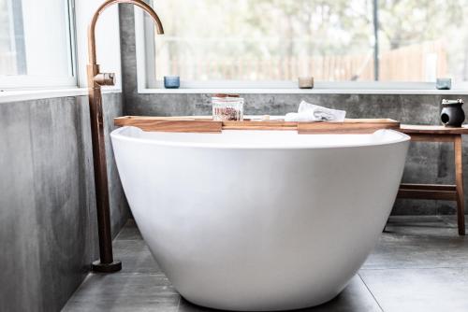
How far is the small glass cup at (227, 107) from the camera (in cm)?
256.2
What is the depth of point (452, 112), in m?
3.02
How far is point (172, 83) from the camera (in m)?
3.40
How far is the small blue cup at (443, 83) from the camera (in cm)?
339.3
